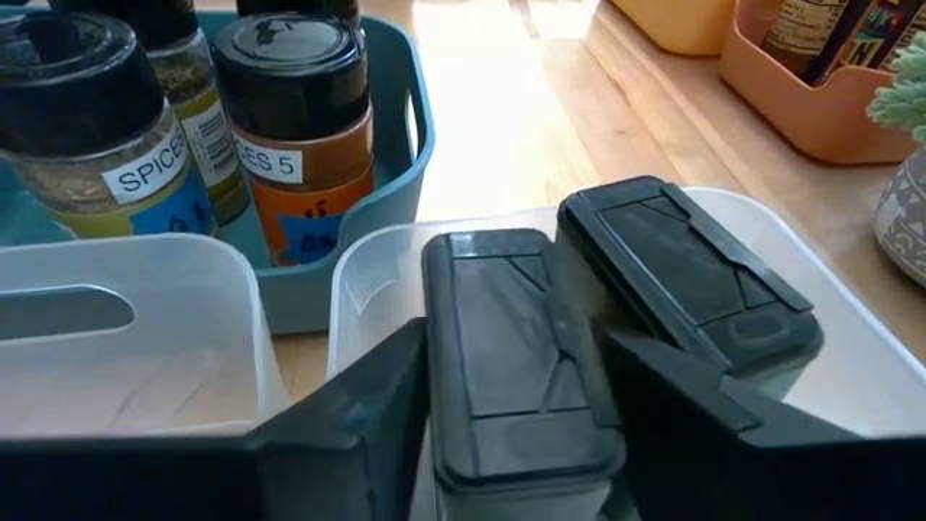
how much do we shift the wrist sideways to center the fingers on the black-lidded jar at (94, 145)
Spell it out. Eleven centimetres left.
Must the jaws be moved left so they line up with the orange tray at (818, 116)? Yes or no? No.
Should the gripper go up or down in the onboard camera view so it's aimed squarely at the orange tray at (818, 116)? Up.
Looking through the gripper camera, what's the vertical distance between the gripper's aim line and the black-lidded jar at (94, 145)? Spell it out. Four centimetres up.
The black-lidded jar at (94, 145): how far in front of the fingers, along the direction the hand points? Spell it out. Three centimetres.
